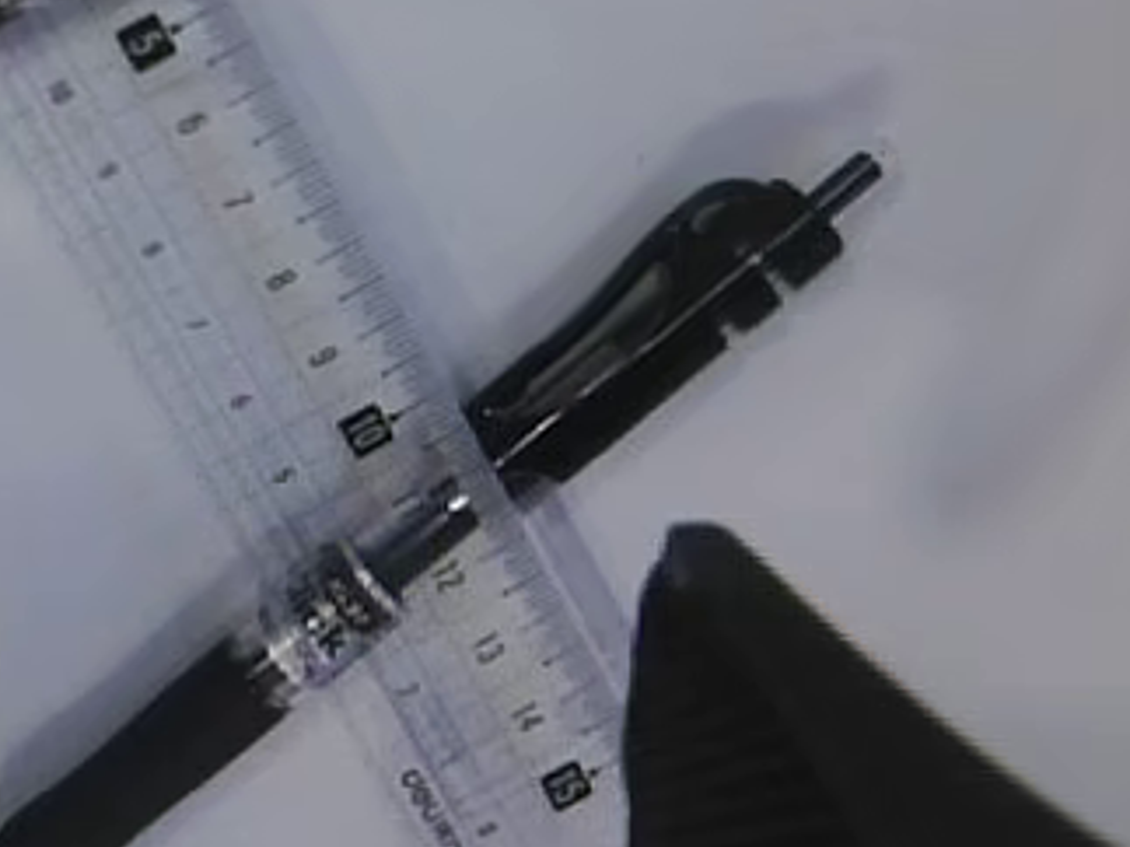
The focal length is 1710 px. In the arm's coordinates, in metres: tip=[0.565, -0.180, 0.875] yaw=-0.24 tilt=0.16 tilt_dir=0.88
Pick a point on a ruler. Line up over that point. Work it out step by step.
Ruler: pixel (204, 197)
Going straight down, the gripper lands at: (241, 273)
Error right in the image ≈ -0.003 m
Error up in the image ≈ 0.009 m
Image right, in the arm's axes = (cos(yaw), sin(yaw)) = (cos(-0.24), sin(-0.24)) = (0.971, -0.238)
Image up, in the arm's axes = (-sin(yaw), cos(yaw)) = (0.238, 0.971)
Move = error right × image right + error up × image up = -0.003 × (0.971, -0.238) + 0.009 × (0.238, 0.971) = (-0.001, 0.009) m
New position = tip + move = (0.565, -0.180) + (-0.001, 0.009) = (0.564, -0.171) m
Distance to move = √((-0.001)² + 0.009²) = 0.009 m
Lined up already (within 0.02 m)? 0.009 < 0.02, so yes
